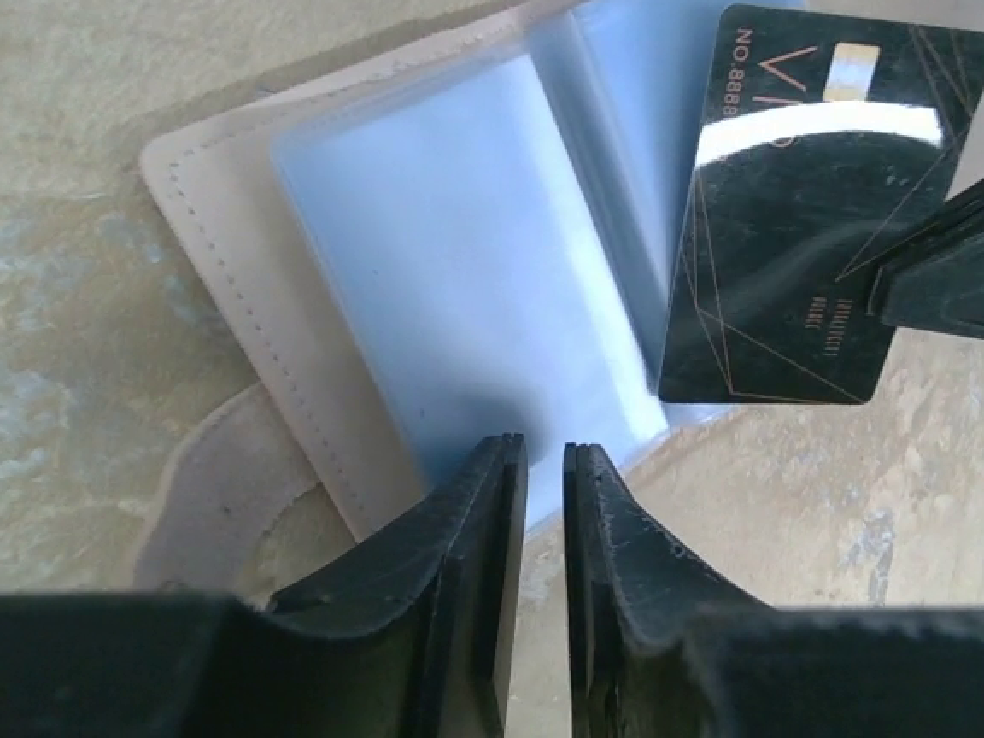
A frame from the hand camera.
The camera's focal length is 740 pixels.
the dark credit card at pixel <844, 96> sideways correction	right by 59mm
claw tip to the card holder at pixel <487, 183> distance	55mm
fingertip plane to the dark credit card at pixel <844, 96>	48mm
